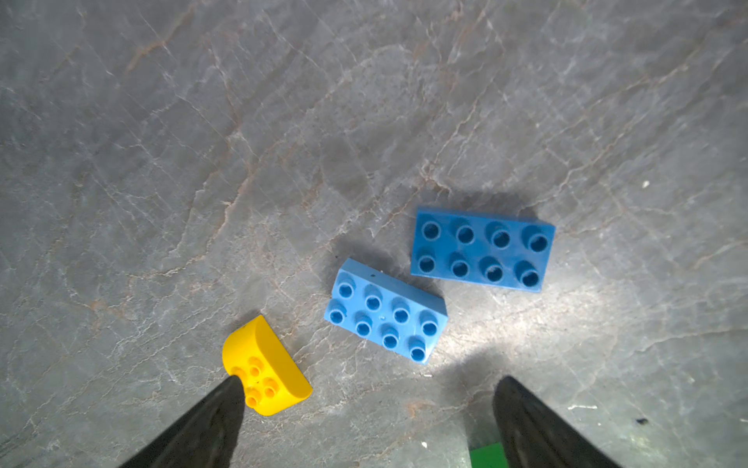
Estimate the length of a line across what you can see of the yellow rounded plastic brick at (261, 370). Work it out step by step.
Real span ≈ 5.9 cm
Opposite edges: (236, 331), (287, 408)
Span in the image = √((287 - 236)² + (408 - 331)²) = 92 px
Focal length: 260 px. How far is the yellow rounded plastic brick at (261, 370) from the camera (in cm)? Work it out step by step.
Distance = focal length · real span / span in the image = 260 · 5.9 / 92 = 16.7 cm
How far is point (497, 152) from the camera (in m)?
0.133
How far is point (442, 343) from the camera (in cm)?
16.3
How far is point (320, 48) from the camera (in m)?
0.136
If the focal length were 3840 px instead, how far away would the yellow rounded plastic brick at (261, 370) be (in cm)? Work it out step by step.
Distance = focal length · real span / span in the image = 3840 · 5.9 / 92 = 246.3 cm
